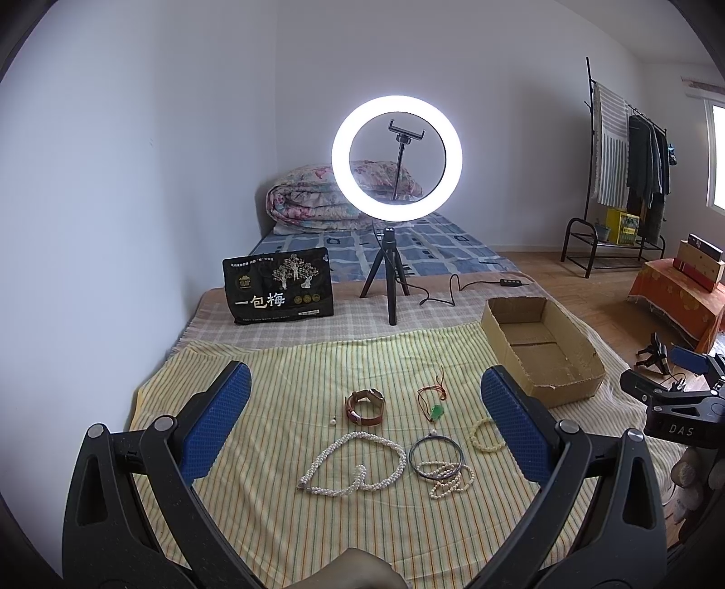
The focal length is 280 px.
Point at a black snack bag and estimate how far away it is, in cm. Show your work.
Location: (280, 286)
Endpoints: (274, 253), (282, 321)
Span in pixels = sqrt((282 - 274)^2 + (321 - 253)^2) = 68 px
Actual span: about 14.7 cm
Depth = focal length * actual span / span in pixels = 280 * 14.7 / 68 = 60.5 cm
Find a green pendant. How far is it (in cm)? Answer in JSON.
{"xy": [436, 410], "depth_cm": 36.6}
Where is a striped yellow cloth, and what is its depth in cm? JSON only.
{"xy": [281, 399], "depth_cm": 39.1}
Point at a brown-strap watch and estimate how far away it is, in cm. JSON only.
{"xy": [365, 407], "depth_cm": 38.6}
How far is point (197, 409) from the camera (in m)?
0.072
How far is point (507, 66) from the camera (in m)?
1.317
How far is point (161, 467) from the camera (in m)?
0.045
